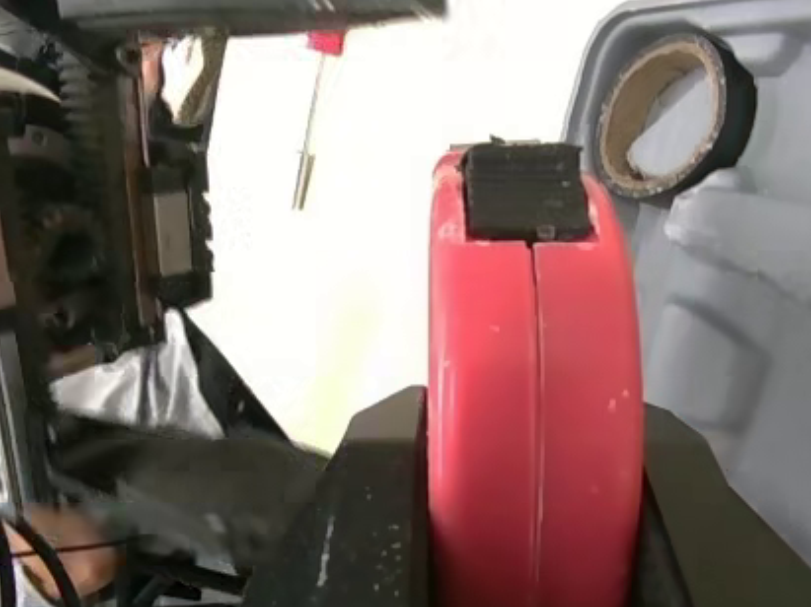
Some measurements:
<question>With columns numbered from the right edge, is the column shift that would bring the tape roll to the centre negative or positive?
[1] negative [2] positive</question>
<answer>2</answer>
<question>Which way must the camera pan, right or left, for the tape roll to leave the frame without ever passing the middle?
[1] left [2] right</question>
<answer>1</answer>
